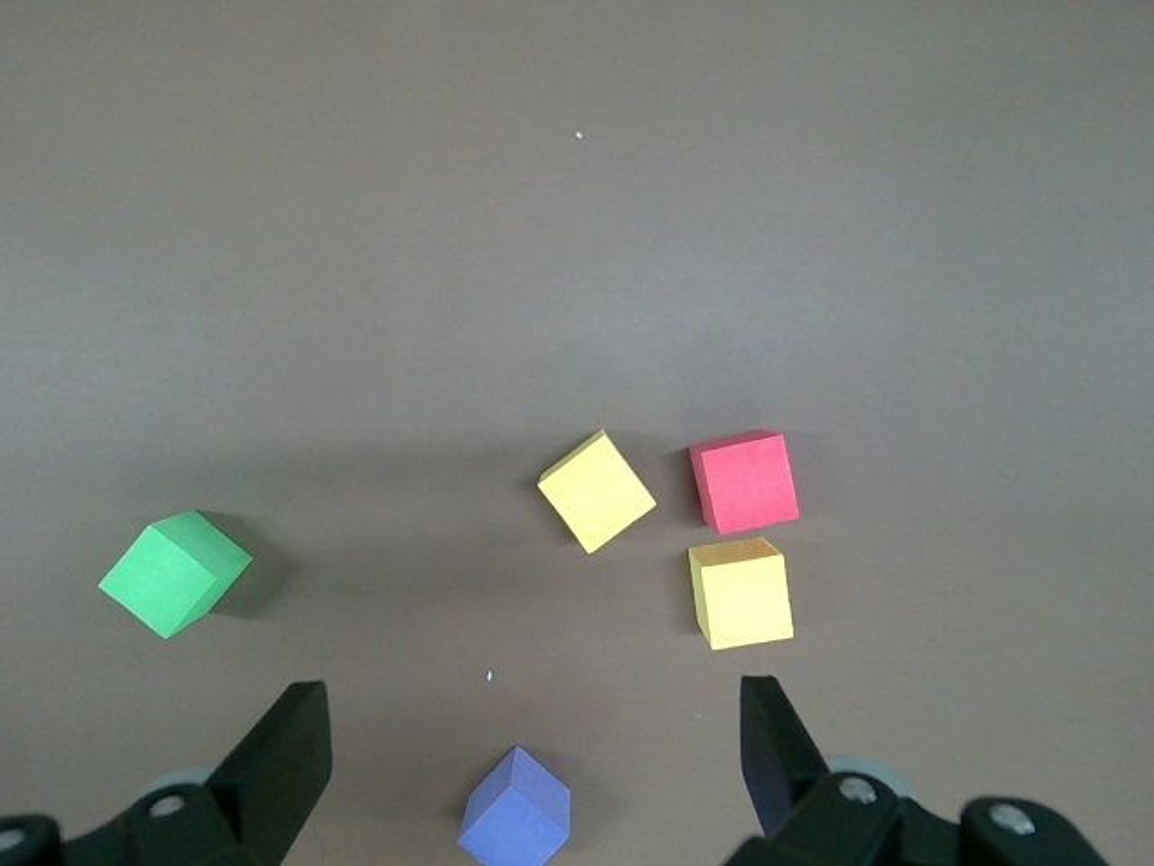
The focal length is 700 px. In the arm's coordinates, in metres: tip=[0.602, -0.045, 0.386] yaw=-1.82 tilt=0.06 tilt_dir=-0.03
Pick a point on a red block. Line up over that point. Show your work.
Red block: at (743, 473)
Spot straight below the gripper: (567, 494)
Error right in the picture: about 0.124 m
Error up in the picture: about 0.013 m
Picture right, in the arm's axes = (cos(yaw), sin(yaw)) = (cos(-1.82), sin(-1.82)) = (-0.247, -0.969)
Picture up, in the arm's axes = (-sin(yaw), cos(yaw)) = (0.969, -0.247)
Move = error right * picture right + error up * picture up = 0.124 * (-0.247, -0.969) + 0.013 * (0.969, -0.247) = (-0.018, -0.123) m
New position = tip + move = (0.602, -0.045) + (-0.018, -0.123) = (0.584, -0.168) m
Length of the move = sqrt((-0.018)^2 + (-0.123)^2) = 0.124 m
Lined up to begin with (within 0.02 m)? 0.124 >= 0.02, so no
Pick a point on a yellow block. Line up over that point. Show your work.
Yellow block: at (590, 486)
Spot straight below the gripper: (567, 494)
Error right in the picture: about 0.015 m
Error up in the picture: about 0.005 m
Picture right, in the arm's axes = (cos(yaw), sin(yaw)) = (cos(-1.82), sin(-1.82)) = (-0.247, -0.969)
Picture up, in the arm's axes = (-sin(yaw), cos(yaw)) = (0.969, -0.247)
Move = error right * picture right + error up * picture up = 0.015 * (-0.247, -0.969) + 0.005 * (0.969, -0.247) = (0.001, -0.016) m
New position = tip + move = (0.602, -0.045) + (0.001, -0.016) = (0.603, -0.061) m
Length of the move = sqrt(0.001^2 + (-0.016)^2) = 0.016 m
Lined up to begin with (within 0.02 m)? 0.016 < 0.02, so yes
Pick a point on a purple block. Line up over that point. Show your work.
Purple block: at (514, 825)
Spot straight below the gripper: (567, 494)
Error right in the picture: about -0.043 m
Error up in the picture: about -0.246 m
Picture right, in the arm's axes = (cos(yaw), sin(yaw)) = (cos(-1.82), sin(-1.82)) = (-0.247, -0.969)
Picture up, in the arm's axes = (-sin(yaw), cos(yaw)) = (0.969, -0.247)
Move = error right * picture right + error up * picture up = -0.043 * (-0.247, -0.969) + (-0.246) * (0.969, -0.247) = (-0.228, 0.102) m
New position = tip + move = (0.602, -0.045) + (-0.228, 0.102) = (0.374, 0.057) m
Length of the move = sqrt((-0.228)^2 + 0.102^2) = 0.250 m
Lined up to begin with (within 0.02 m)? 0.250 >= 0.02, so no
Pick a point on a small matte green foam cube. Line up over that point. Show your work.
Small matte green foam cube: at (183, 563)
Spot straight below the gripper: (567, 494)
Error right in the picture: about -0.276 m
Error up in the picture: about -0.047 m
Picture right, in the arm's axes = (cos(yaw), sin(yaw)) = (cos(-1.82), sin(-1.82)) = (-0.247, -0.969)
Picture up, in the arm's axes = (-sin(yaw), cos(yaw)) = (0.969, -0.247)
Move = error right * picture right + error up * picture up = -0.276 * (-0.247, -0.969) + (-0.047) * (0.969, -0.247) = (0.023, 0.279) m
New position = tip + move = (0.602, -0.045) + (0.023, 0.279) = (0.625, 0.234) m
Length of the move = sqrt(0.023^2 + 0.279^2) = 0.280 m
Lined up to begin with (within 0.02 m)? 0.280 >= 0.02, so no
